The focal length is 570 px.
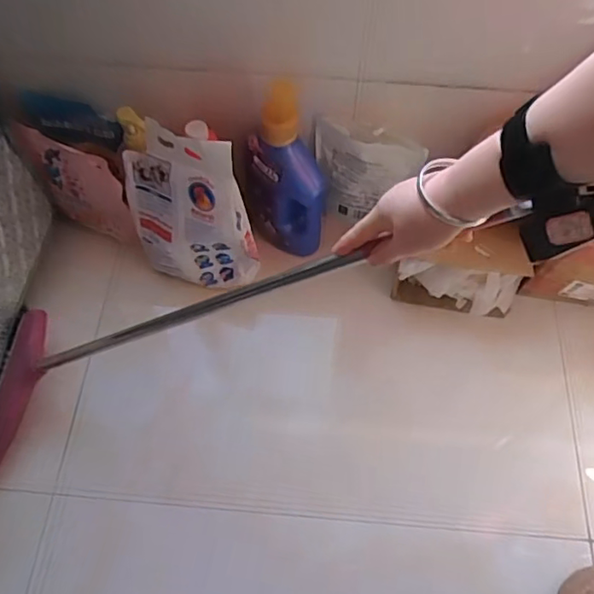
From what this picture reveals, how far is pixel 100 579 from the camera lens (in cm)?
82.7

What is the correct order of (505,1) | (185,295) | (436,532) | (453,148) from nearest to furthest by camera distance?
(505,1) → (436,532) → (453,148) → (185,295)

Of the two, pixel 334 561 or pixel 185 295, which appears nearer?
pixel 334 561

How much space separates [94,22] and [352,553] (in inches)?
34.17

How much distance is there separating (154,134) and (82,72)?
6.52 inches

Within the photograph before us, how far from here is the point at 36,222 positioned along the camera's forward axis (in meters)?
0.976

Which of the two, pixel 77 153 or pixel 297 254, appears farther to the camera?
pixel 297 254

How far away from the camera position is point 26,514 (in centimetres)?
87.5

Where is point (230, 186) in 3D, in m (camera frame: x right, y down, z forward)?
(-0.098, -0.164, 0.851)

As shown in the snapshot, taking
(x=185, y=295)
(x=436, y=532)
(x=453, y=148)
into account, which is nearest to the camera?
(x=436, y=532)

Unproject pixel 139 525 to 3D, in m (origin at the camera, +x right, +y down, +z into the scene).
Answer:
(-0.235, 0.341, 0.859)

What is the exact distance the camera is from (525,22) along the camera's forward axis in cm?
79.5

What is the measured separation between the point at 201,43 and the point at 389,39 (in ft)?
0.917

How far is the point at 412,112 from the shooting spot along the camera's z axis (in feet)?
2.994

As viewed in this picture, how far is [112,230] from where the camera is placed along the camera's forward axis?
1.039 metres

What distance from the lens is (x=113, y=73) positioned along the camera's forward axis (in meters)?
0.894

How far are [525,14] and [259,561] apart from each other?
868mm

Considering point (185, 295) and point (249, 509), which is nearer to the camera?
point (249, 509)

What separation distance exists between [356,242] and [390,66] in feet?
1.499

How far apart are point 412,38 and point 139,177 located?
461 mm

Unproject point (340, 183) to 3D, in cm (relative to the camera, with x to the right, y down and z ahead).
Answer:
(7.5, -19.7, 100.3)

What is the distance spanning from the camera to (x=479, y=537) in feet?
2.775

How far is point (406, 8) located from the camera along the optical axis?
2.600ft
